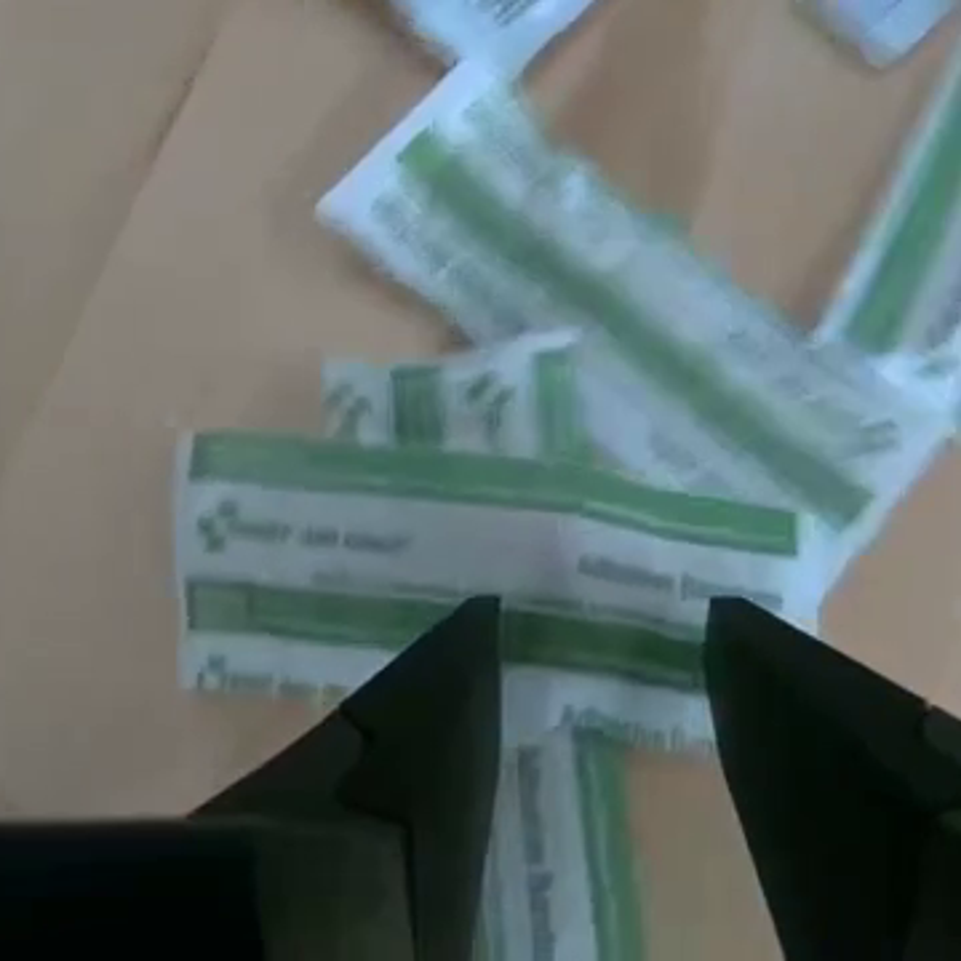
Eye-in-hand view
> Estimate how much forward motion is left before the fingertips draw even with the green-and-white strip packets @ x=495, y=521.
A: 2.2 centimeters
B: 1.1 centimeters
B: 1.1 centimeters
> what correction lines the end effector up with the green-and-white strip packets @ x=495, y=521? horizontal and vertical
1.6 centimeters left / 0.9 centimeters up
